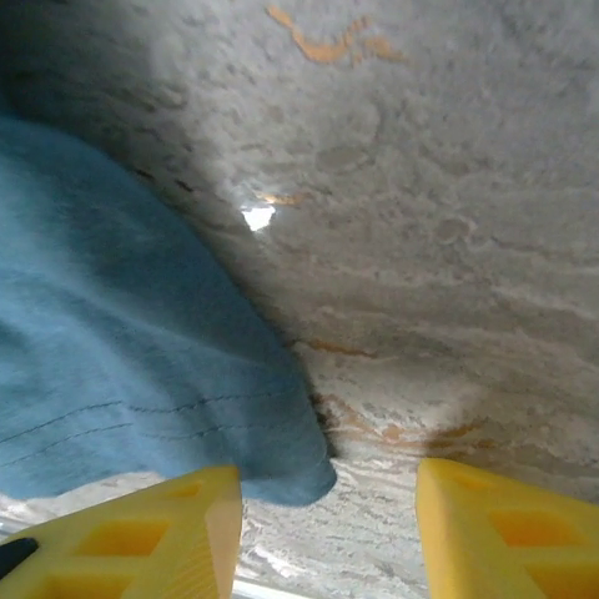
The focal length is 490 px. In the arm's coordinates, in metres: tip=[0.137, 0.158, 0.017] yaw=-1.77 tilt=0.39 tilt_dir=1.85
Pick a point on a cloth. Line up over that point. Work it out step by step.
Cloth: pixel (92, 348)
Where the gripper would land: (339, 459)
Error right in the picture ≈ -0.047 m
Error up in the picture ≈ 0.023 m
Picture right, in the arm's axes = (cos(yaw), sin(yaw)) = (cos(-1.77), sin(-1.77)) = (-0.198, -0.980)
Picture up, in the arm's axes = (-sin(yaw), cos(yaw)) = (0.980, -0.198)
Move = error right × picture right + error up × picture up = -0.047 × (-0.198, -0.980) + 0.023 × (0.980, -0.198) = (0.032, 0.042) m
Target = tip + move = (0.137, 0.158) + (0.032, 0.042) = (0.169, 0.200) m
Length of the move = √(0.032² + 0.042²) = 0.053 m
Lined up before moving (within 0.02 m)? 0.053 ≥ 0.02, so no
